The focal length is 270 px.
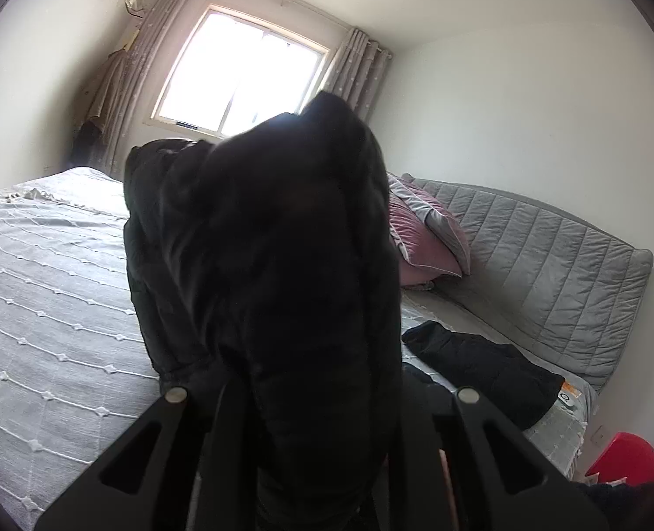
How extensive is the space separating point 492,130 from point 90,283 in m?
2.00

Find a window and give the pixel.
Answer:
[245,67]

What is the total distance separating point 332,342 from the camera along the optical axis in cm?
6.4

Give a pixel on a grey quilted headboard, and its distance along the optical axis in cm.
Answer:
[551,264], 86.5 cm

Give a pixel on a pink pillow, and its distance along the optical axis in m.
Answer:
(424, 238), 1.088 m

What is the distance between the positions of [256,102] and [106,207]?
2.12 meters

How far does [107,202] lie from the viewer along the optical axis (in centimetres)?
80.6

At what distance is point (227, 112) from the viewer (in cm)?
220.8

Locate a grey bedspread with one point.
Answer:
(48, 286)

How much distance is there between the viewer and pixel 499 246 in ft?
3.63

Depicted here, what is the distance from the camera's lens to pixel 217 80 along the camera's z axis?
2023 millimetres

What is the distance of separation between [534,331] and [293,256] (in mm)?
1192

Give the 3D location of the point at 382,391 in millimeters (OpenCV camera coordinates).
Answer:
(16, 35, 68)

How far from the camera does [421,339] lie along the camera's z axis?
636 mm

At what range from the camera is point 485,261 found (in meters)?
1.14

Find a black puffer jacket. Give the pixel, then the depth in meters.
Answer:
(267, 251), 0.065 meters

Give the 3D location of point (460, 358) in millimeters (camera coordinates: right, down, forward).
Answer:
(304, 212, 531)

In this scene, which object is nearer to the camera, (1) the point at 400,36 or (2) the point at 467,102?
(2) the point at 467,102

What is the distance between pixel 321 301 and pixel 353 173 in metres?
0.03

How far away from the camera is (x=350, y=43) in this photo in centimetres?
217.7

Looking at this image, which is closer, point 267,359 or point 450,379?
point 267,359

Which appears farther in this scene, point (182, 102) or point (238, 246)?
point (182, 102)
